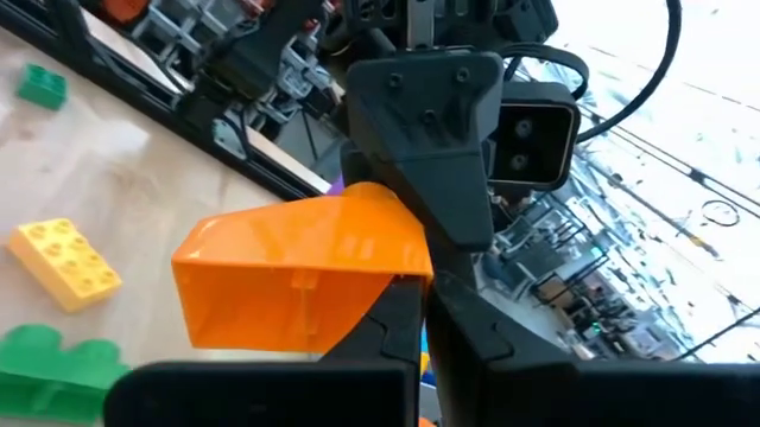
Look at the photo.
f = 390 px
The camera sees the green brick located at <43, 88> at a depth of 356 mm.
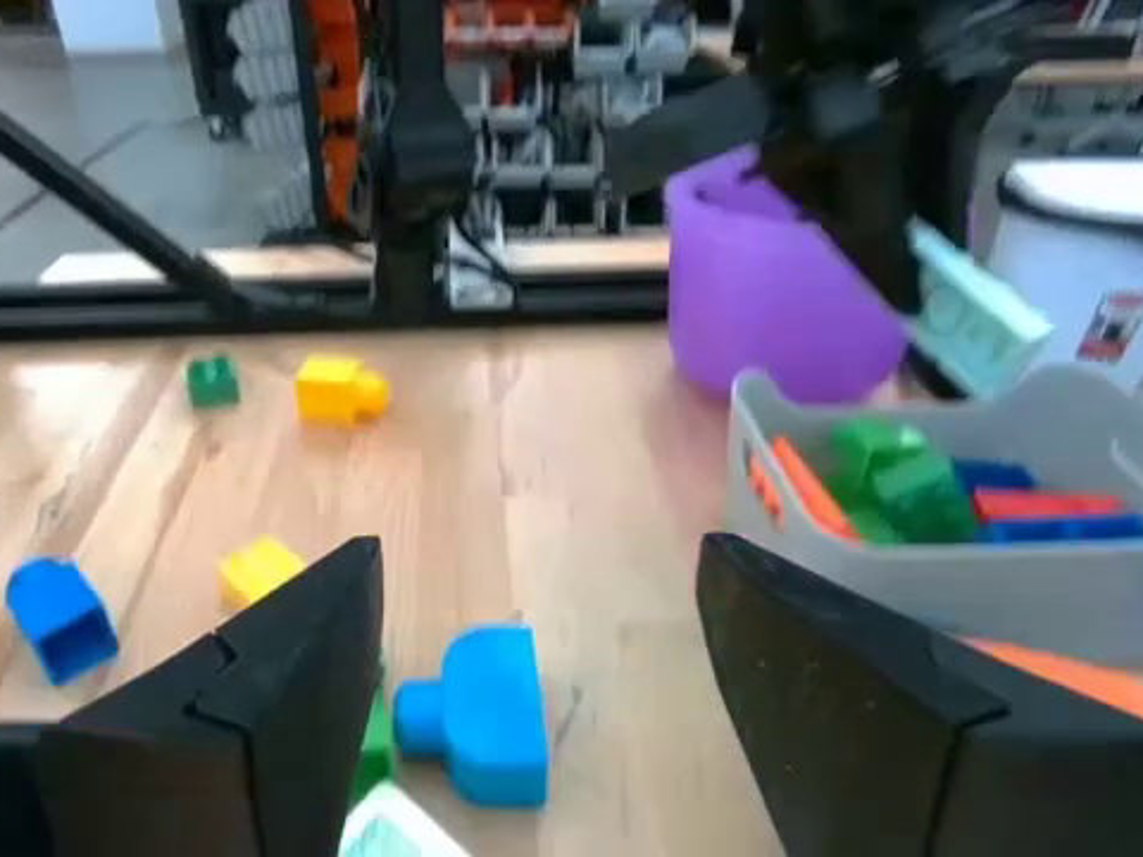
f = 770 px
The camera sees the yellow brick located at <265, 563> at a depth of 373 mm.
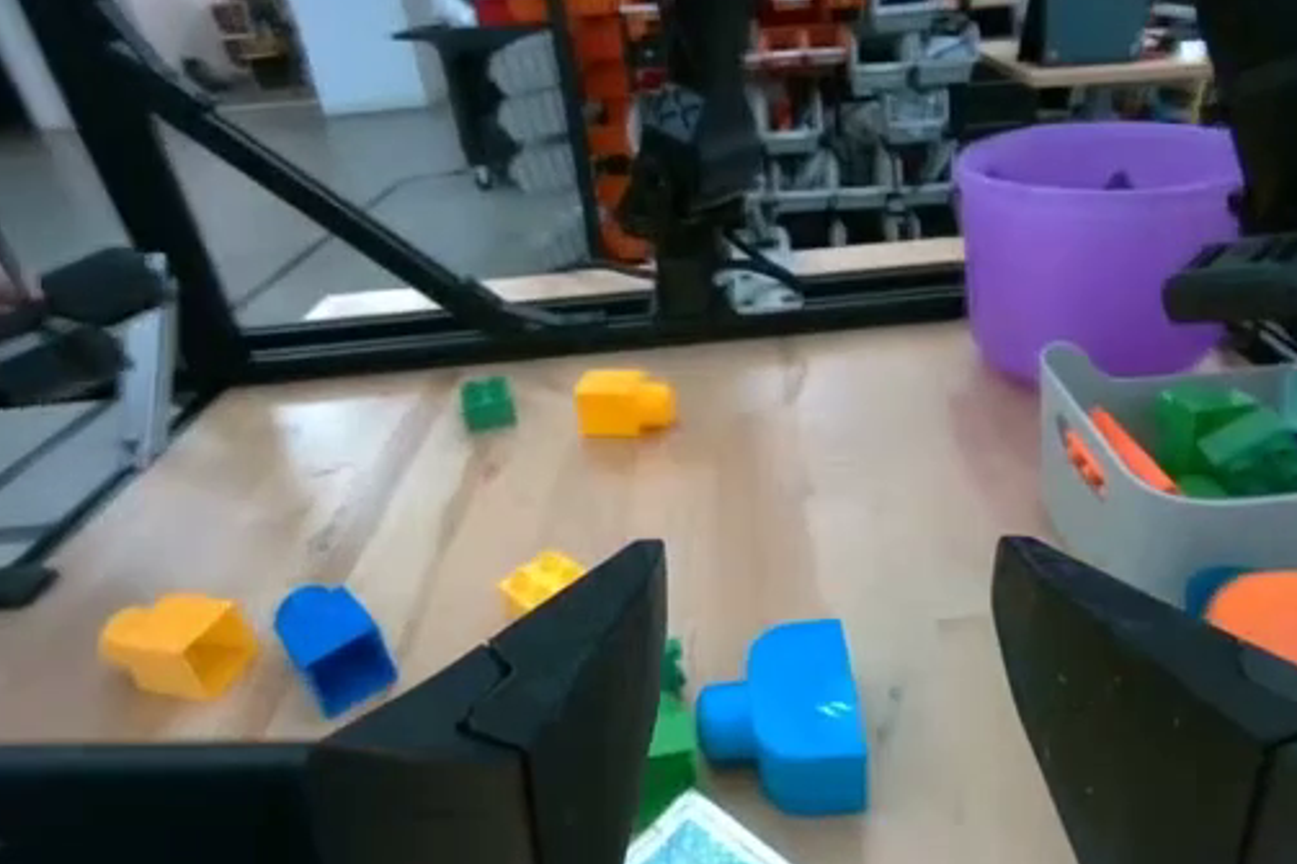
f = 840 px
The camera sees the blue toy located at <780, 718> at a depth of 287 mm.
